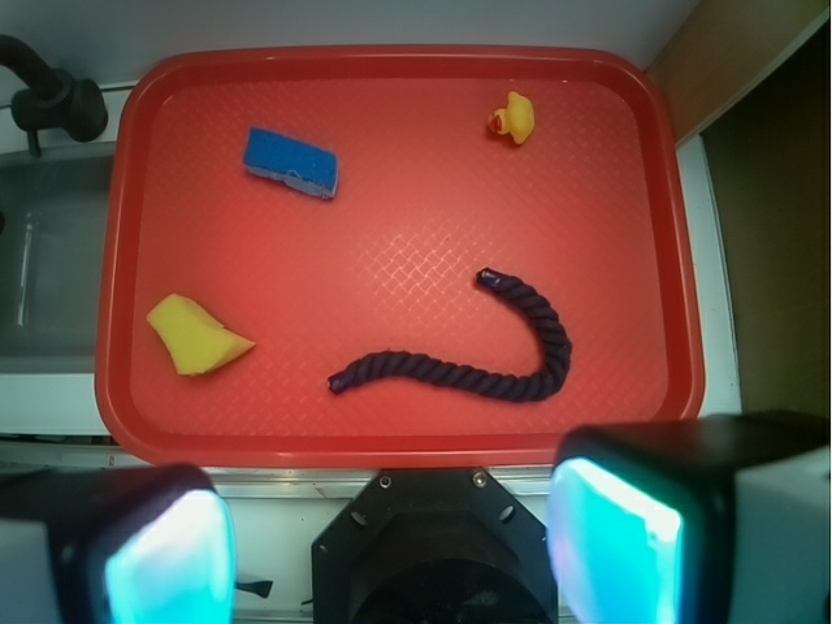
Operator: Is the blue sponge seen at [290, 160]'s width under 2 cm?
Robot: nope
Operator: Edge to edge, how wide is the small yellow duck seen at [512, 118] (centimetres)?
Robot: 2.7
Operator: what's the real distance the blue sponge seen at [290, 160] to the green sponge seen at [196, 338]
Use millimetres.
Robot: 131
